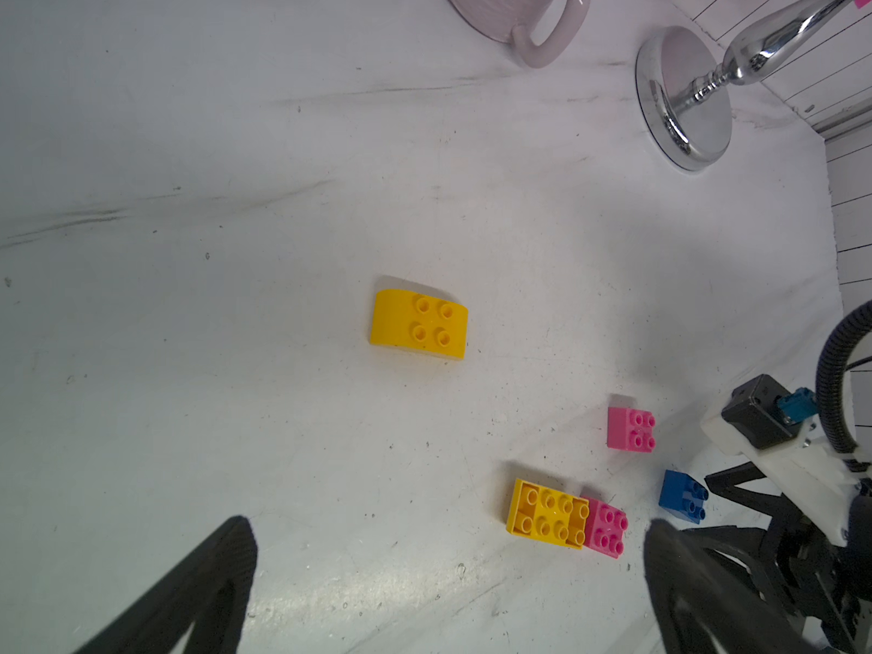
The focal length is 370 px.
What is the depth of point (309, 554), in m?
0.194
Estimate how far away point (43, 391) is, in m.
0.153
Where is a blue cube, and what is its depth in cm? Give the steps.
Position in the image: (682, 496)
Edge pixels: (677, 516), (691, 477)
Apparent size = sqrt((691 - 677)^2 + (516 - 477)^2) = 41 px
Actual size ≈ 3.4 cm
Depth = focal length * actual size / apparent size = 370 * 3.4 / 41 = 30.7 cm
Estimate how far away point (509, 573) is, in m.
0.251
